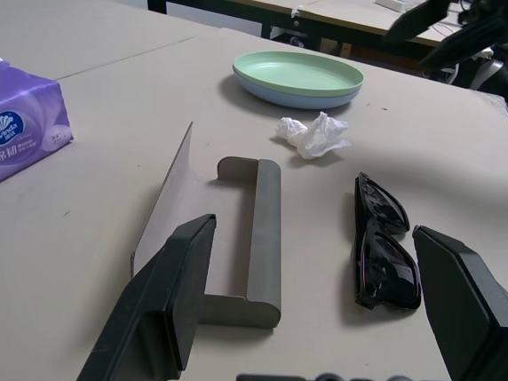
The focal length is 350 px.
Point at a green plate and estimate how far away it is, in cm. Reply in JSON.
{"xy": [295, 73], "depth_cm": 56.2}
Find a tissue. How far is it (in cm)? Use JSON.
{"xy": [314, 139], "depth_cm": 36.3}
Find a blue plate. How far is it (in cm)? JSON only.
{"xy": [297, 101], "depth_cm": 44.9}
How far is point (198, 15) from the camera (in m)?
1.413
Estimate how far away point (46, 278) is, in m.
0.220
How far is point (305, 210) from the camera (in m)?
0.311
